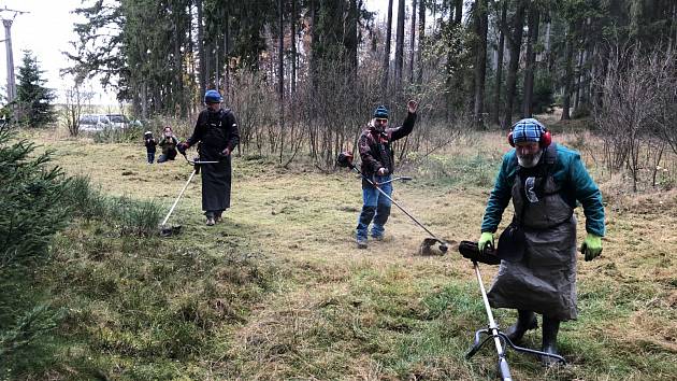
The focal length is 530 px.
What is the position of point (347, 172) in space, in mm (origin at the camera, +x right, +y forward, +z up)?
(223, 12922, 433)

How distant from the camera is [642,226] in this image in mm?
7637

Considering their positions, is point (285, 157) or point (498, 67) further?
point (498, 67)

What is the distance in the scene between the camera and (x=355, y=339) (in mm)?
3891

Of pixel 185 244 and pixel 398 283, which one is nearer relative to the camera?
pixel 398 283

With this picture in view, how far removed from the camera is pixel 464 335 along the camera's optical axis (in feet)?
13.0

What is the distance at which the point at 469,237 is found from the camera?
24.3 feet

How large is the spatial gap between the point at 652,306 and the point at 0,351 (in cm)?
472

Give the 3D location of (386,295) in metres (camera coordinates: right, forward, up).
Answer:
(0.43, 4.72, -0.93)

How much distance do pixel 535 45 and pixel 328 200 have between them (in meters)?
18.5

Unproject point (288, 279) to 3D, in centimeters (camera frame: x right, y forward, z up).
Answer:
(-49, 516, -86)

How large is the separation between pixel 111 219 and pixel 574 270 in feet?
16.8

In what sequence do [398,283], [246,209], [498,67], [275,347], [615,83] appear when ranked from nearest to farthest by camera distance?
[275,347]
[398,283]
[246,209]
[615,83]
[498,67]

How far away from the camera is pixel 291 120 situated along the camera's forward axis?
45.2 feet

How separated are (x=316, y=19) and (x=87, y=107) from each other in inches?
374

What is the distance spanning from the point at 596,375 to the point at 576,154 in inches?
55.3

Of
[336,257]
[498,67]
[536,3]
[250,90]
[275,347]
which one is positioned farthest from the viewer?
[498,67]

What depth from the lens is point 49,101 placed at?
25703 mm

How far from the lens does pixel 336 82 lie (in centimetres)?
1248

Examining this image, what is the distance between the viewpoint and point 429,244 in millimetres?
6465

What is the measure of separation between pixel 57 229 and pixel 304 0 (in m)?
19.7

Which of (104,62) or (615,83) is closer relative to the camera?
(615,83)

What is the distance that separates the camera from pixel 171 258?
5.26 meters
